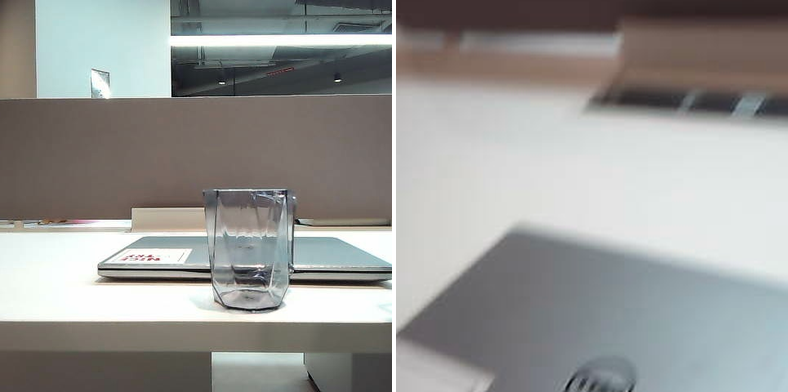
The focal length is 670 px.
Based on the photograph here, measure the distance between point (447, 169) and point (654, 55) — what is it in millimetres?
256

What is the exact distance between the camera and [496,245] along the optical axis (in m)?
0.514

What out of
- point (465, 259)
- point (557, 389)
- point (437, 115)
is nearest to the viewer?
point (557, 389)

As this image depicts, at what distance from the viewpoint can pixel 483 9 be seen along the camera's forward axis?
2.997 ft

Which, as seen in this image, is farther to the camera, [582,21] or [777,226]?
[582,21]

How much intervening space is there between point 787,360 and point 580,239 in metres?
0.193

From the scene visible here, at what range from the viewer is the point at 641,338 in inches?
15.42

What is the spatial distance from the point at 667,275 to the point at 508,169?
0.269 m

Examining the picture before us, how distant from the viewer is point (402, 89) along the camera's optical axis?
0.901 m

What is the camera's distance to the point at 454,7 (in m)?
0.943

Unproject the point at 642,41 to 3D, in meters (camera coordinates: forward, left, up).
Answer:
(0.755, -0.057, 0.170)

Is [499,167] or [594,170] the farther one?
[499,167]

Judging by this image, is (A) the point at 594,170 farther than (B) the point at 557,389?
Yes

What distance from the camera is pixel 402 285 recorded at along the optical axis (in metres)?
0.541

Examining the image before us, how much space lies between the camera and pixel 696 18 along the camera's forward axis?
28.83 inches

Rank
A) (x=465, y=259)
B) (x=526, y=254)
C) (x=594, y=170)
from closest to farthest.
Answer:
1. (x=526, y=254)
2. (x=465, y=259)
3. (x=594, y=170)

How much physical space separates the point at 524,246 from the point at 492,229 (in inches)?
3.16

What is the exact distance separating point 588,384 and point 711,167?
0.840 feet

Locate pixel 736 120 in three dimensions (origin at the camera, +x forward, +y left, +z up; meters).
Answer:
(0.625, -0.136, 0.072)

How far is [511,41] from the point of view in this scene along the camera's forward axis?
943 mm

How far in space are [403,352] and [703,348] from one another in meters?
0.194

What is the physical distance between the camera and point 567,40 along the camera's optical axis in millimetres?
899

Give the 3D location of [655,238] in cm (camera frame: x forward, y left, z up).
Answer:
(50.5, -4.8, -3.2)
